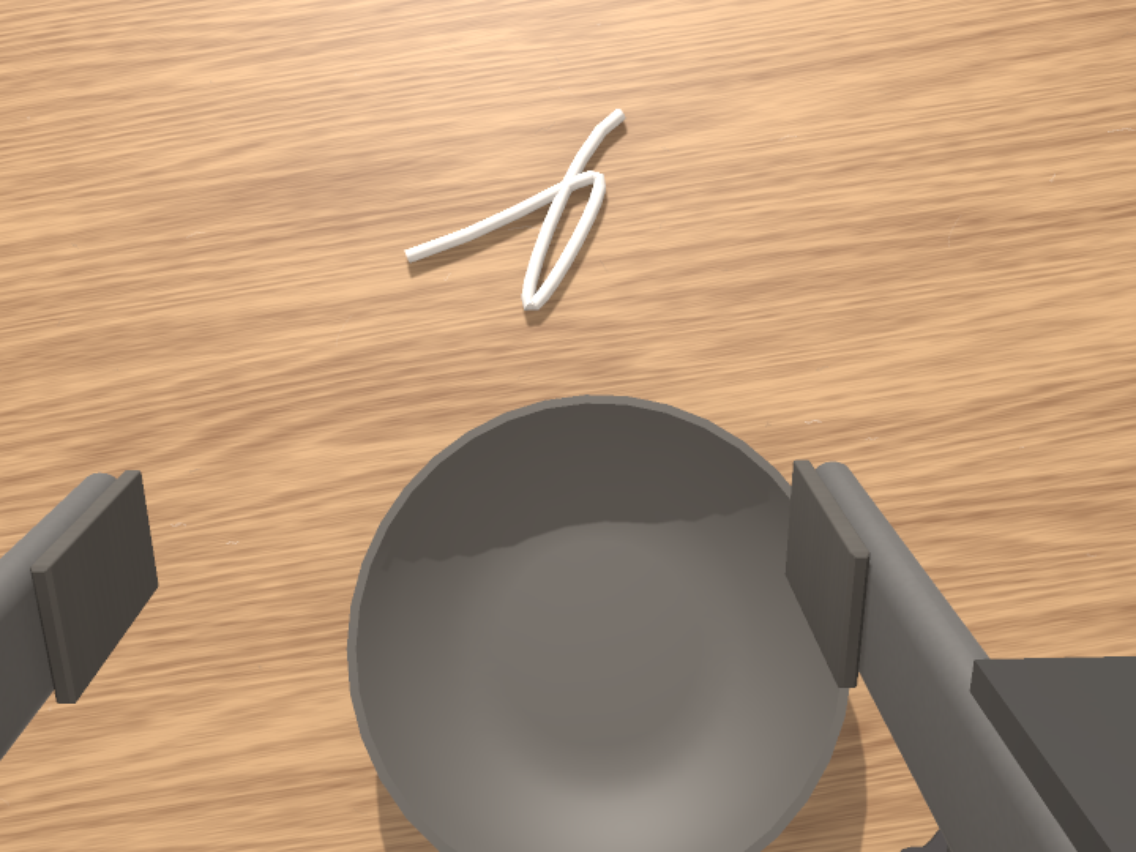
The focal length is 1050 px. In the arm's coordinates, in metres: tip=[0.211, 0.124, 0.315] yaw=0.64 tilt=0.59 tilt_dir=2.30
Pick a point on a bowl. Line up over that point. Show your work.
Bowl: at (590, 639)
Spot straight below the gripper: (557, 620)
Error right in the picture ≈ 0.011 m
Error up in the picture ≈ -0.007 m
Picture right, in the arm's axes = (cos(yaw), sin(yaw)) = (cos(0.64), sin(0.64)) = (0.802, 0.597)
Picture up, in the arm's axes = (-sin(yaw), cos(yaw)) = (-0.597, 0.802)
Move = error right × picture right + error up × picture up = 0.011 × (0.802, 0.597) + (-0.007) × (-0.597, 0.802) = (0.013, 0.001) m
New position = tip + move = (0.211, 0.124) + (0.013, 0.001) = (0.224, 0.125) m
Length of the move = √(0.013² + 0.001²) = 0.013 m
Lined up before moving (within 0.02 m)? 0.013 < 0.02, so yes
